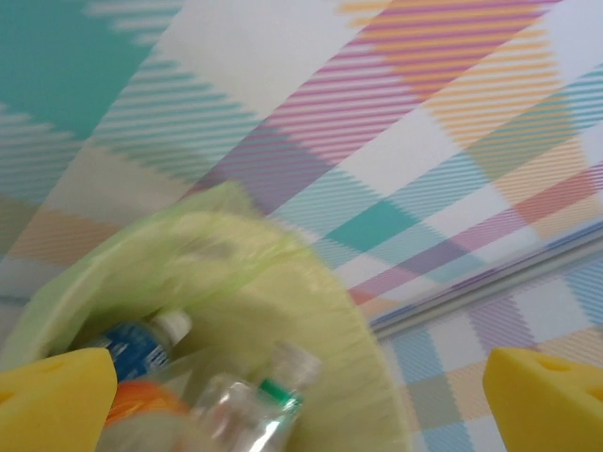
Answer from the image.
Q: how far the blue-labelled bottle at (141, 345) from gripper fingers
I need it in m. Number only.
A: 0.227
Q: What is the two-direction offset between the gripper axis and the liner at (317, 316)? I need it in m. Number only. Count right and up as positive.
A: (+0.018, -0.142)
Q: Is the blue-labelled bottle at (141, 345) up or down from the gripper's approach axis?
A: down
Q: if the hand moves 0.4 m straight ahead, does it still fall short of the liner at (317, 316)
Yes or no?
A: No.
